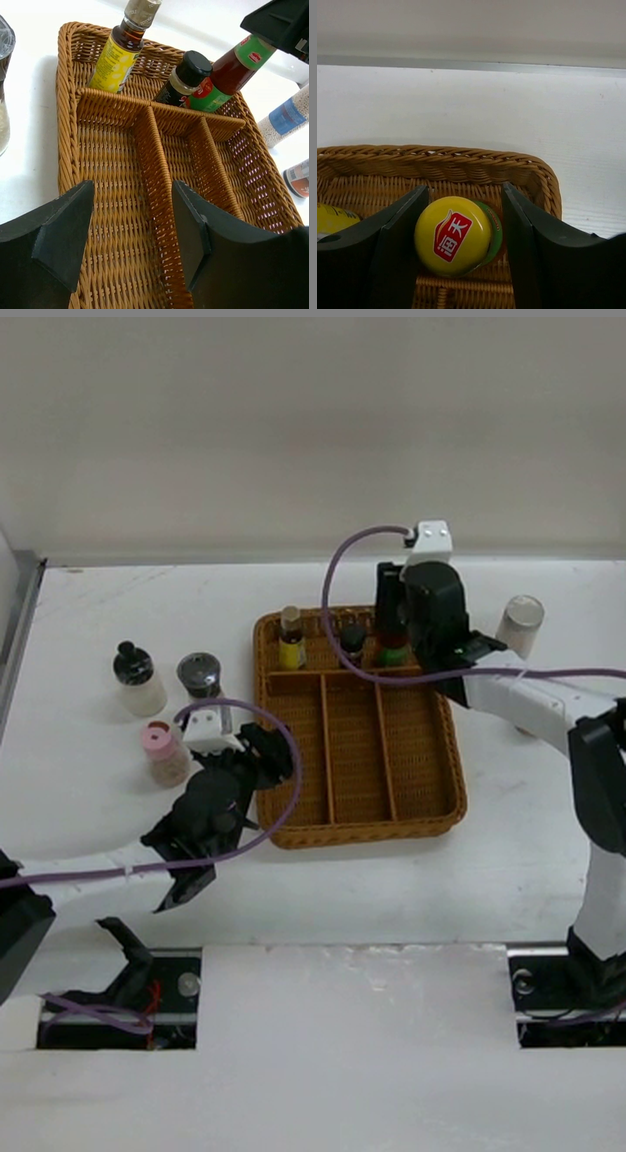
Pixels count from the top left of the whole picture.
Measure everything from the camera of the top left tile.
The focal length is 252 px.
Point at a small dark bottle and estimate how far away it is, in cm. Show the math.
Position in the image: (185, 79)
Edges: (171, 73), (195, 89)
Size in pixels = √((195 - 171)² + (89 - 73)²) = 29 px
Real size ≈ 3.7 cm
Depth = focal length × real size / size in pixels = 252 × 3.7 / 29 = 32.2 cm
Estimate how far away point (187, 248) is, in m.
0.10
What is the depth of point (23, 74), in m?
0.32
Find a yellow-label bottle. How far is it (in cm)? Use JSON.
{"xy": [113, 56], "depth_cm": 26.7}
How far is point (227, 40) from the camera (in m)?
0.63
